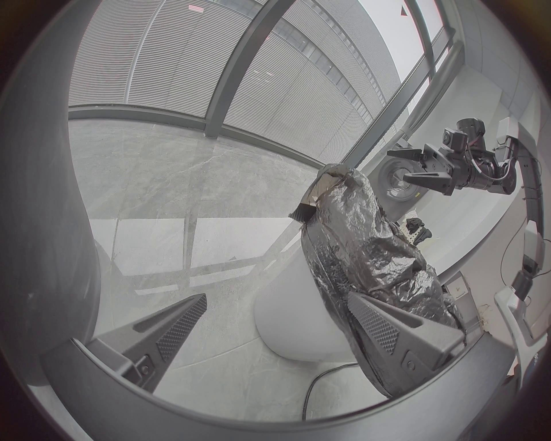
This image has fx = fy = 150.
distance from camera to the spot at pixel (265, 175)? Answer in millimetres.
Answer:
661 millimetres.
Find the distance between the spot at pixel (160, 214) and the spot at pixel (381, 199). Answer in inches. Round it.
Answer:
71 inches.
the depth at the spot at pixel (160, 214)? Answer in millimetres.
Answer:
283 millimetres.
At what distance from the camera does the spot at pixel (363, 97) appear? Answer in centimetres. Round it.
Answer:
96 centimetres.
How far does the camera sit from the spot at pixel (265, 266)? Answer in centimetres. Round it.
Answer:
34 centimetres.
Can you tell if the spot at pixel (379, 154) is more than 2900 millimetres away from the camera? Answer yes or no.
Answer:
No.
